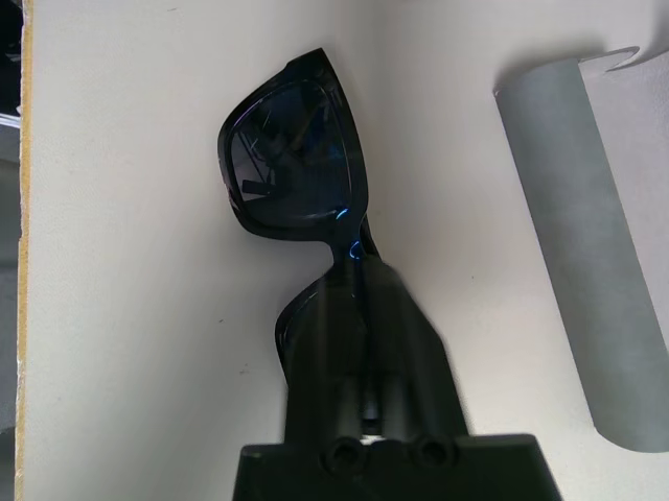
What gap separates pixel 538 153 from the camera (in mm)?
162

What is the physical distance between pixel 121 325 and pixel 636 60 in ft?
0.818

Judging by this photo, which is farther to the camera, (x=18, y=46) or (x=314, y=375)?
(x=18, y=46)

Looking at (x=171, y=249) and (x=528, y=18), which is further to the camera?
(x=528, y=18)

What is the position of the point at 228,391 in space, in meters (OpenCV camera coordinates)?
(-0.037, 0.053, 0.153)

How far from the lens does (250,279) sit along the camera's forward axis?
158 millimetres

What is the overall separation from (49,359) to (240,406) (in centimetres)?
7.1

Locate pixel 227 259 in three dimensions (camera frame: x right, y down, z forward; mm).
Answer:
(-39, 3, 157)

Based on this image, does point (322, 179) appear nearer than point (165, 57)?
Yes

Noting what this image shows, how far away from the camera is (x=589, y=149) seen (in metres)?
0.151

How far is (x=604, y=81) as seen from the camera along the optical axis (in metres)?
0.183

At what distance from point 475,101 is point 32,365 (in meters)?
0.201

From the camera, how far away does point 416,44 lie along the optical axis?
17.4cm

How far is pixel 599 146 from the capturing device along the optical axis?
0.150 meters

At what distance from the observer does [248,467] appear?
61 mm

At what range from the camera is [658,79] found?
0.185 meters

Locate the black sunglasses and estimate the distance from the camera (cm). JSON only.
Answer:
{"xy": [296, 166], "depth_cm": 13.6}

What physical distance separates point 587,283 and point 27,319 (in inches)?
8.16
